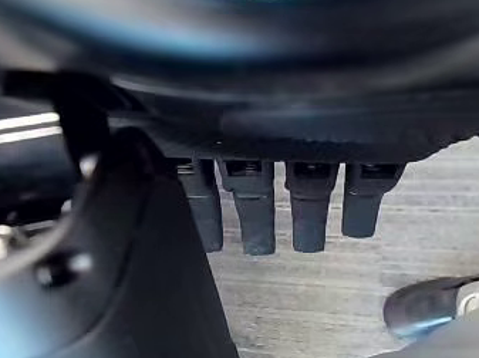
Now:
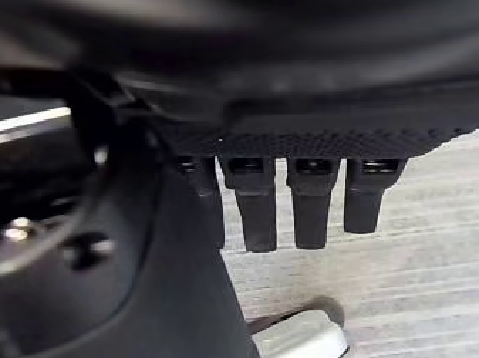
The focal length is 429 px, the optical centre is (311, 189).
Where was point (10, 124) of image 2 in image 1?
moved
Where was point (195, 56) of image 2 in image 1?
on the gripper
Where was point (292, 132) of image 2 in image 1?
on the gripper
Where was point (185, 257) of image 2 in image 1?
on the gripper
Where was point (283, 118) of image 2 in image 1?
on the gripper
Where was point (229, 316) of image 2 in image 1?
on the gripper
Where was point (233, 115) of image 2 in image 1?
on the gripper
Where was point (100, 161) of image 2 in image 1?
on the gripper
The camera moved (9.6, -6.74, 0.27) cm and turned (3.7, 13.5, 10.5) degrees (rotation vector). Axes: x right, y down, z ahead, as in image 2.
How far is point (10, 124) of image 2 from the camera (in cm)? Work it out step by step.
Same point in image 1: it moved, so can't triangulate
Depth by eye ≈ 5.0 cm
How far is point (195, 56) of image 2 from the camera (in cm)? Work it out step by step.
Same point in image 1: it moves with the camera, so can't triangulate
Depth by eye ≈ 5.4 cm
